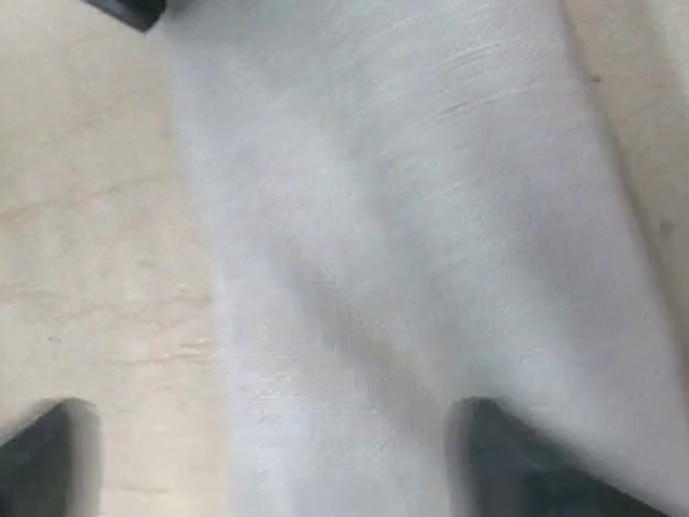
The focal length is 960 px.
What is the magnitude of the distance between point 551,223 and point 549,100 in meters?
0.019

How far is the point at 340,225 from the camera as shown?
18.3 centimetres

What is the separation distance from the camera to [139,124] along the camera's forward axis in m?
0.231

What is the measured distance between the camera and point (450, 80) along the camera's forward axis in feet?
0.526

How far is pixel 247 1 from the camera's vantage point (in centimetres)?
19.7

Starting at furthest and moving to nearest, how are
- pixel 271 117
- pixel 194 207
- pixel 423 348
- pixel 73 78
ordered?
pixel 73 78
pixel 194 207
pixel 271 117
pixel 423 348

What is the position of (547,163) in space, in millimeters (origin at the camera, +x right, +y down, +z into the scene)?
(31, -14, 151)

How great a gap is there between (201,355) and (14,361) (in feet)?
0.291

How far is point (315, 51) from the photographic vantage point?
0.183 metres

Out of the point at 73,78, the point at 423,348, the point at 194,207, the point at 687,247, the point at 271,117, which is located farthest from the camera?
the point at 73,78

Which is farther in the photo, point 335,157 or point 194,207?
point 194,207

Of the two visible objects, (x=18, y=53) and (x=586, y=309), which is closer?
(x=586, y=309)

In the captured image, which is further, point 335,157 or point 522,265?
point 335,157

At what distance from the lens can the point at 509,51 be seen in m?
0.154

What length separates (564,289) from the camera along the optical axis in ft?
0.492

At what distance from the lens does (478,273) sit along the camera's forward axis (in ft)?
0.522

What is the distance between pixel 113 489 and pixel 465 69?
0.148 meters

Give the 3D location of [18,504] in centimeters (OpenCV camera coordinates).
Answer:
(-4.3, 3.3, 12.2)

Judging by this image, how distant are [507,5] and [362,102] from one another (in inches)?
1.25

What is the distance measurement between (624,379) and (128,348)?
0.437ft

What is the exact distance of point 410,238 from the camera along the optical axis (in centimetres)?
16.9

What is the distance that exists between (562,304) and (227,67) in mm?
93

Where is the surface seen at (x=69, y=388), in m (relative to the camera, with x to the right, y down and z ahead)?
(-0.075, 0.036, 0.255)
